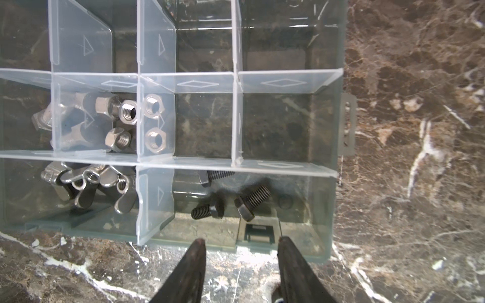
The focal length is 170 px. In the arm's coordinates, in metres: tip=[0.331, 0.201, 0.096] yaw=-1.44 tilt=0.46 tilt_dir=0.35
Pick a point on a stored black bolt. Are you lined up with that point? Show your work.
Stored black bolt: pixel (248, 203)
Spot straight below the gripper: (250, 207)
Gap right in the image: about -0.002 m
Gap up in the image: about 0.002 m
Image right, in the arm's axes = (cos(yaw), sin(yaw)) = (cos(-1.44), sin(-1.44)) = (0.130, -0.991)
Image up, in the arm's axes = (-sin(yaw), cos(yaw)) = (0.991, 0.130)
Move = gap right * image right + gap up * image up = -0.002 * (0.130, -0.991) + 0.002 * (0.991, 0.130) = (0.002, 0.002) m
New position = tip + move = (0.331, 0.201) + (0.002, 0.002) = (0.333, 0.203) m
Distance to move = sqrt(0.002^2 + 0.002^2) = 0.003 m
Lined up (within 0.02 m)? 0.003 < 0.02, so yes
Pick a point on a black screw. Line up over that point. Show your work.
Black screw: pixel (213, 209)
Spot straight below the gripper: (250, 207)
Gap right in the image: about -0.036 m
Gap up in the image: about -0.004 m
Image right, in the arm's axes = (cos(yaw), sin(yaw)) = (cos(-1.44), sin(-1.44)) = (0.130, -0.991)
Image up, in the arm's axes = (-sin(yaw), cos(yaw)) = (0.991, 0.130)
Move = gap right * image right + gap up * image up = -0.036 * (0.130, -0.991) + (-0.004) * (0.991, 0.130) = (-0.009, 0.035) m
New position = tip + move = (0.331, 0.201) + (-0.009, 0.035) = (0.322, 0.236) m
Distance to move = sqrt((-0.009)^2 + 0.035^2) = 0.036 m
Lined up already (within 0.02 m)? 0.036 >= 0.02, so no
